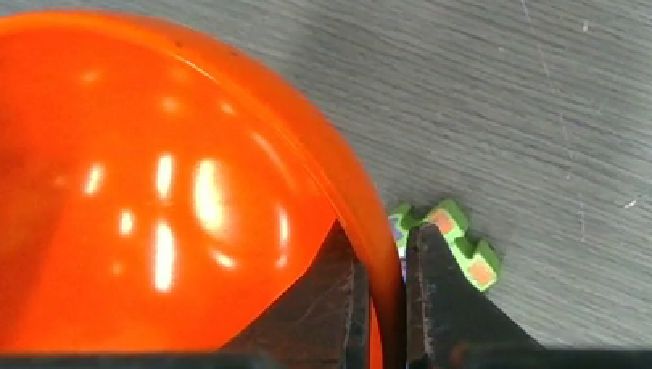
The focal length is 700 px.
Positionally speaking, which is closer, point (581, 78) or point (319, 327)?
point (319, 327)

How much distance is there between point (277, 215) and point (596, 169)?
0.525 feet

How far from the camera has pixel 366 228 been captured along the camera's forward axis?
0.110 metres

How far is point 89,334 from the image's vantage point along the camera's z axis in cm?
17.0

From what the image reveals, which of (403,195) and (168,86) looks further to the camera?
(403,195)

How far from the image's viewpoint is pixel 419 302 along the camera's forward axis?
97 millimetres

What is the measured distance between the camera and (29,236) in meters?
0.166

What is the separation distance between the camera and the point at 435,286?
0.337ft

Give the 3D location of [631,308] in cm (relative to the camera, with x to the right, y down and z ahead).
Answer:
(12.3, 5.0, 26.8)

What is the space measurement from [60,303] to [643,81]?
8.22 inches

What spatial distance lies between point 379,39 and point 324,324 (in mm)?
207

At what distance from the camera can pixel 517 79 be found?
0.871 ft

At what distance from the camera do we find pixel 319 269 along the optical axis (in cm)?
11.1

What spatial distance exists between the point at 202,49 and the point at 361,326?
0.177 ft

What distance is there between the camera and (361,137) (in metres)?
0.291

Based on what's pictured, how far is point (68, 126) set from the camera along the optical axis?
6.12 inches

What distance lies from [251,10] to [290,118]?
0.195 metres

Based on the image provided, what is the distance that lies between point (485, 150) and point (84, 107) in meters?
0.168

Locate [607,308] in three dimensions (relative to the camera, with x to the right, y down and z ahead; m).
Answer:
(0.114, 0.050, 0.271)

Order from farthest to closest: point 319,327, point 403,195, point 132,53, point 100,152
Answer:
point 403,195 → point 100,152 → point 132,53 → point 319,327

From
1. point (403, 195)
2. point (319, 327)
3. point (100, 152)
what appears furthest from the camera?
point (403, 195)

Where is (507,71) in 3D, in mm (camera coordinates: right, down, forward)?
(72, -44, 266)

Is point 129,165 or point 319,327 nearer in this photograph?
point 319,327
